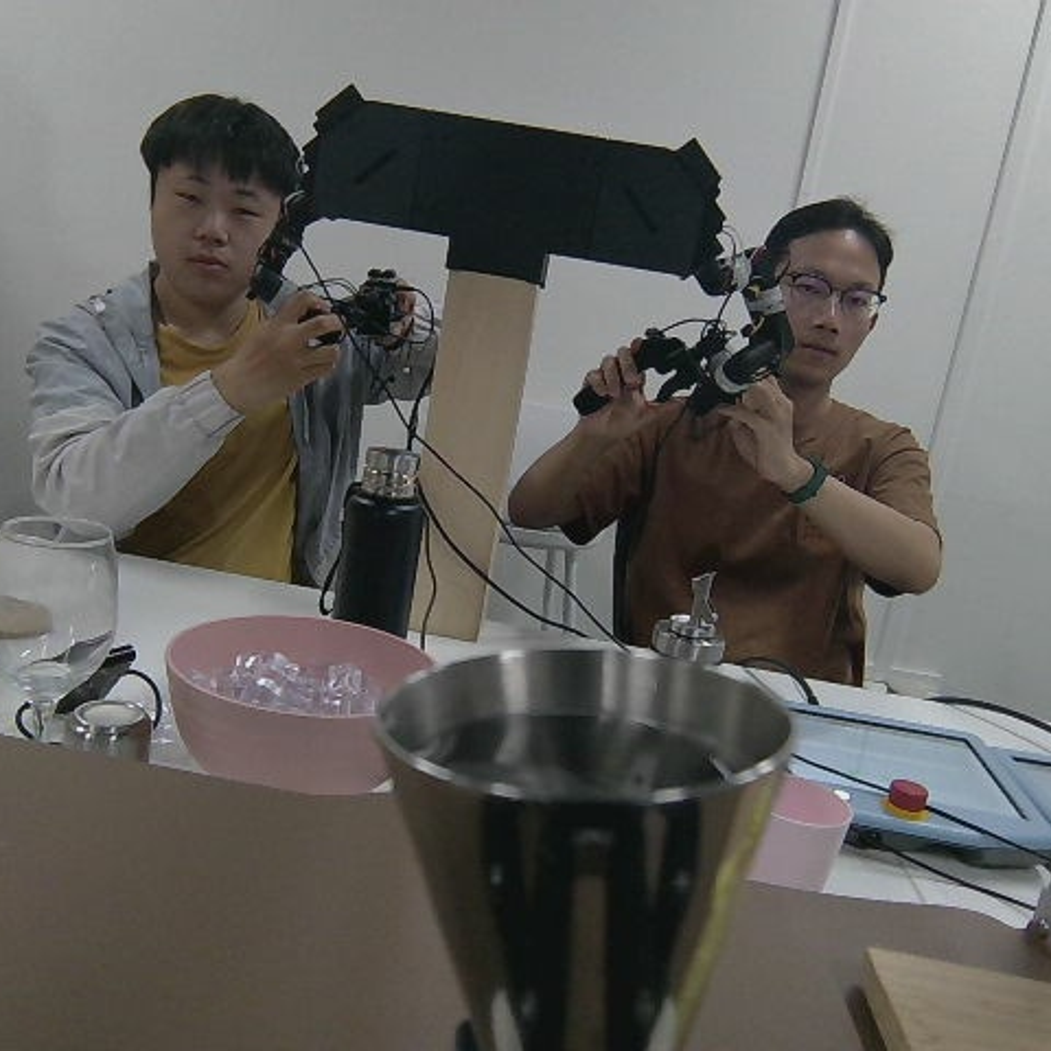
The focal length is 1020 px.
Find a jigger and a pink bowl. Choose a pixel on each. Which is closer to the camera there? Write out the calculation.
Jigger: at (570, 855), depth ≈ 17.1 cm
Pink bowl: at (244, 743), depth ≈ 63.9 cm
Compare the depths: 17.1 < 63.9
Closer: jigger
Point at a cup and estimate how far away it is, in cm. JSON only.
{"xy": [809, 819], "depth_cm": 67.4}
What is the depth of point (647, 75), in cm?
220.5
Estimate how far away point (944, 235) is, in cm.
222.3
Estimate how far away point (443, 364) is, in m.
1.07
